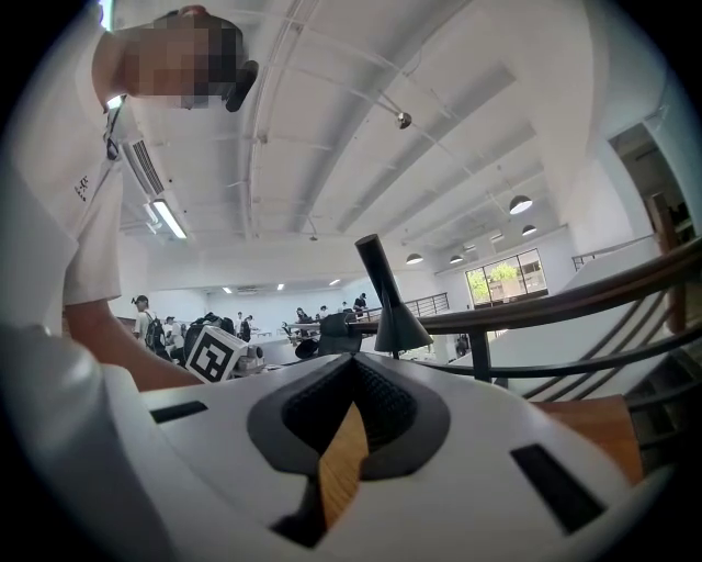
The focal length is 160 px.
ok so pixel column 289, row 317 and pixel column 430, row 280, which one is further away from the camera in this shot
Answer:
pixel column 430, row 280
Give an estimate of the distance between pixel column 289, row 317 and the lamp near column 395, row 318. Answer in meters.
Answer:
5.43
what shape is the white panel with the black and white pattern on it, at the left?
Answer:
roughly square
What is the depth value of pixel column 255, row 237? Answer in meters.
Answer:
4.11
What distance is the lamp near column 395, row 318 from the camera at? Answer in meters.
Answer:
0.34
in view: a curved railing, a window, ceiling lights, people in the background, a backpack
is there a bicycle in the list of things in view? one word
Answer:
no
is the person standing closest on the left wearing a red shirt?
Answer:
no, their shirt is white.
